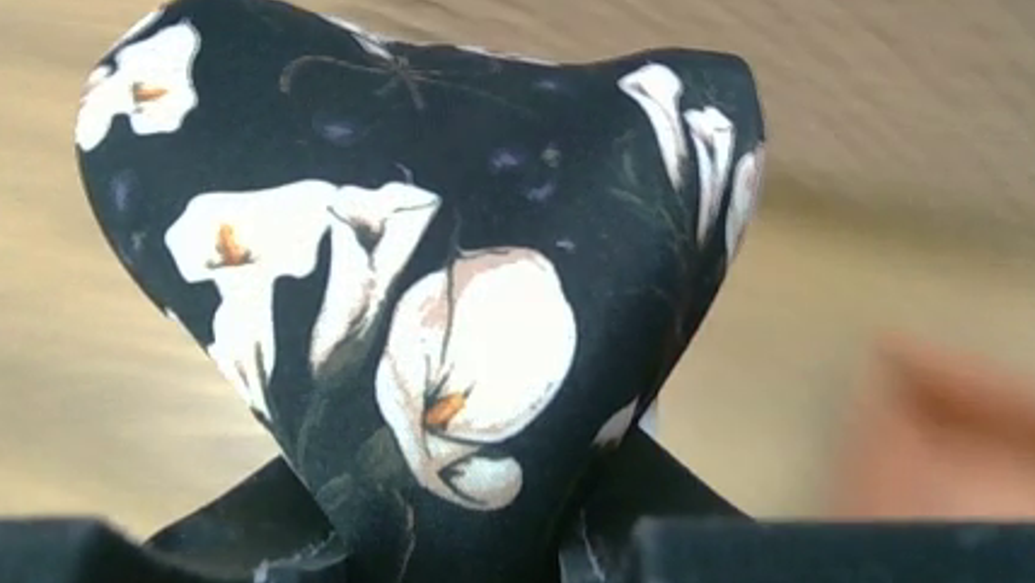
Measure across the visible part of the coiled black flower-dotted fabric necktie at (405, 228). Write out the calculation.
Physical span ~ 6.0 cm
Edges: (114, 47), (660, 387)
Span in pixels = sqrt((660 - 114)**2 + (387 - 47)**2) = 643 px
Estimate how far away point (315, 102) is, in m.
0.086
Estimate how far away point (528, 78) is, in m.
0.095
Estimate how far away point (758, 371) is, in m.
0.306
